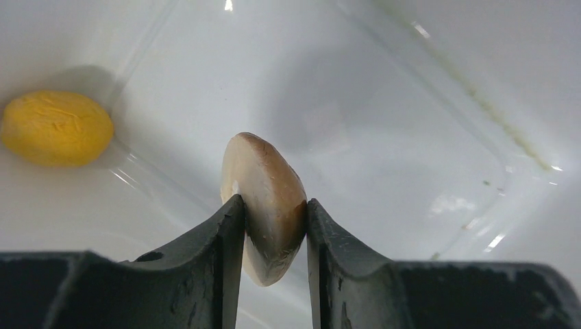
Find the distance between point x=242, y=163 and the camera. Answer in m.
0.150 metres.

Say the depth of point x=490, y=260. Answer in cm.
26.0 centimetres.

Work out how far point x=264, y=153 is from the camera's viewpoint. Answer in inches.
5.4 inches.

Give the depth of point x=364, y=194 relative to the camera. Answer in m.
0.252 metres.

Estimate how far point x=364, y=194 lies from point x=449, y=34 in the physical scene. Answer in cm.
13.7 centimetres.

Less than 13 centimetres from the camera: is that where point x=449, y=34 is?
No.

